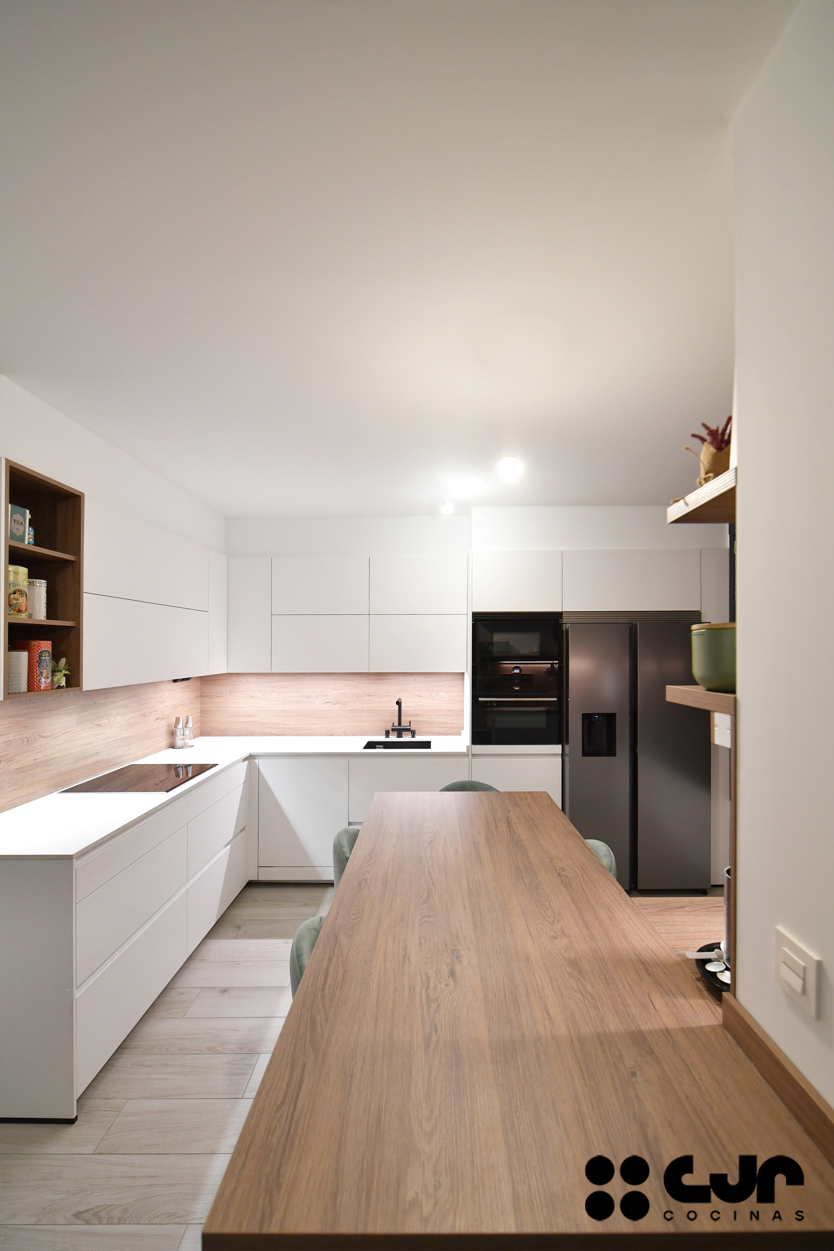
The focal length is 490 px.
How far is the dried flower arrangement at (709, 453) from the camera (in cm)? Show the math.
Endpoints: (702, 422), (701, 486)
Physical size: about 16.3 cm
Size in the image = sqrt((702 - 701)^2 + (486 - 422)^2) = 64 px
Depth = focal length * physical size / size in the image = 490 * 16.3 / 64 = 124.8 cm
